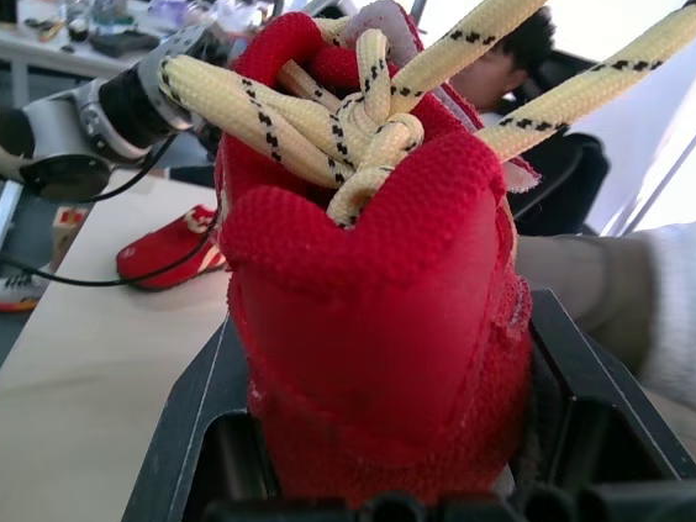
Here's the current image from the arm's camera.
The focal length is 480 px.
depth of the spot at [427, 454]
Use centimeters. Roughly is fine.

approx. 6 cm

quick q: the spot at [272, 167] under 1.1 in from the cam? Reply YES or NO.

NO

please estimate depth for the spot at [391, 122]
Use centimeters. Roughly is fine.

approx. 7 cm

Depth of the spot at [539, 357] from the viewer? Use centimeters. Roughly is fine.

approx. 7 cm

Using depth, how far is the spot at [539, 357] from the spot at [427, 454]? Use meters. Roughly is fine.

approx. 0.02 m

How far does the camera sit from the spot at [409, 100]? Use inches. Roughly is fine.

approx. 3 in

